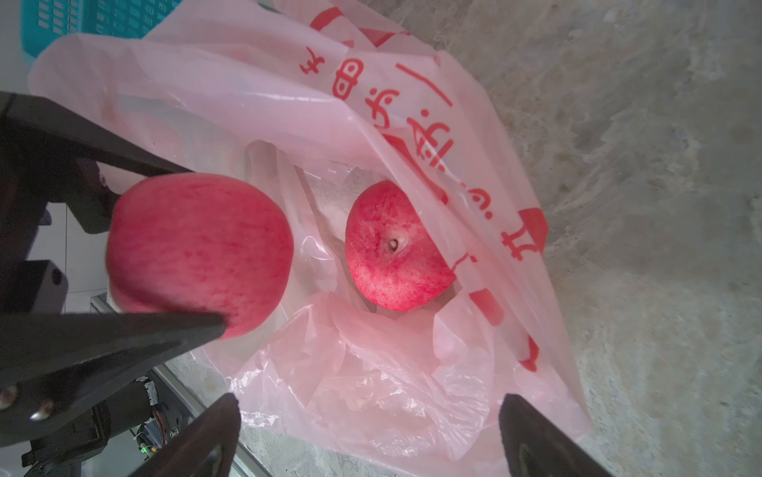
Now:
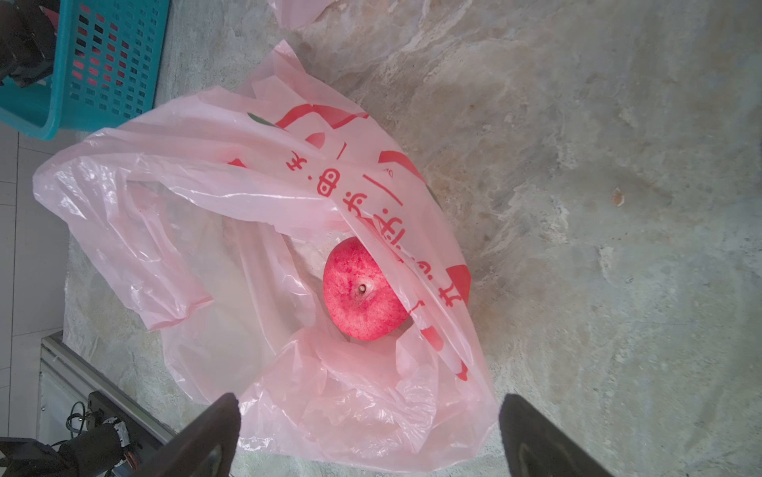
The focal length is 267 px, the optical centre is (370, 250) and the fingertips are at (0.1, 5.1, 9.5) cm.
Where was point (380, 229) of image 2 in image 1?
[416, 143]
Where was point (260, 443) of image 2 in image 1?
[264, 419]
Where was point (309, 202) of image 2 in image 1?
[316, 107]
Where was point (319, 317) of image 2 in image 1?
[340, 285]
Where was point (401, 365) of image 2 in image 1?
[440, 347]
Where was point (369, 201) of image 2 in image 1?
[402, 99]
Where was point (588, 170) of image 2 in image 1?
[742, 80]
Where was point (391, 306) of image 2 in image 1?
[430, 265]
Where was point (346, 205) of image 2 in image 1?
[370, 109]
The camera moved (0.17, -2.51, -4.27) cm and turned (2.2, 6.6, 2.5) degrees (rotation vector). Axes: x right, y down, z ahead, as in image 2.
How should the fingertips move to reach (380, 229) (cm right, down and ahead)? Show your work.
Same point in image 1: (416, 143)
Lens distortion: small
Without the rotation = (416, 143) rotated by (-2.2, -6.6, -2.5) degrees = (380, 155)
Disparity in y = 155 - 229 = -74 px
Pixels from centre = 155 - 250 = -95 px
Depth = (focal length * move down - pixels from centre * move ahead) / disparity = (267 * (-2.51) - (-95) * (-4.27)) / (-74) = (-670.17 - 405.65) / (-74) = -1075.82 / (-74) = 14.5 cm
Right of the camera = (x - centre x) * depth / focal length = (380 - 370) * 14.5 / 267 = 0.5 cm
Down from the camera = (y - centre y) * depth / focal length = (229 - 250) * 14.5 / 267 = -1.1 cm
From the fingertips = (right, down, depth) - fingertips = (0.5, -1.1, 14.5) - (0.1, 5.1, 9.5) = (0.4, -6.2, 5.0) cm
If I closed now, would that point be between the fingertips? no
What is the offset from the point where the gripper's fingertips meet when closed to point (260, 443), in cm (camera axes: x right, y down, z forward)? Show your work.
Same point in image 1: (264, 419)
Lens distortion: small
Without the rotation = (264, 419) rotated by (-2.2, -6.6, -2.5) degrees = (232, 449)
Disparity in x = 232 - 260 = -28 px
Pixels from centre = 232 - 370 = -138 px
Depth = (focal length * move right - pixels from centre * move ahead) / disparity = (267 * 0.17 - (-138) * (-4.27)) / (-28) = (45.39 - 589.26) / (-28) = -543.87 / (-28) = 19.4 cm
Right of the camera ~ -7.9 cm
Down from the camera ~ 13.0 cm
From the fingertips = (right, down, depth) - fingertips = (-7.9, 13.0, 19.4) - (0.1, 5.1, 9.5) = (-8.0, 7.9, 9.9) cm
If I closed now, would that point be between the fingertips? no
